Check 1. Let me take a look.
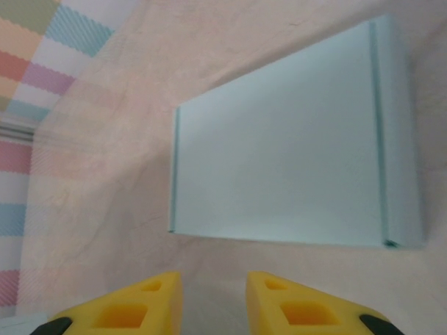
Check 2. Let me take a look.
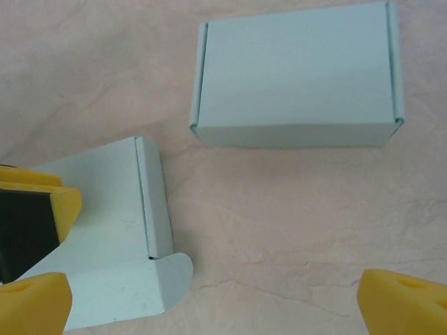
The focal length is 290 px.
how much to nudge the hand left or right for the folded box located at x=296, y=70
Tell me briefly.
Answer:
About 6.5 cm right, I think.
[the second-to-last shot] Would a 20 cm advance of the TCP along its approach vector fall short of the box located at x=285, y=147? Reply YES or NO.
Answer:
NO
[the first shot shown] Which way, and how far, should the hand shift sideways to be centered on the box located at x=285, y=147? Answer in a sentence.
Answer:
I'd say 3.9 cm right.
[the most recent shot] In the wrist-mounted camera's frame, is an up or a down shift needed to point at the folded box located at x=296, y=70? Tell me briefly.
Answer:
Should be up.
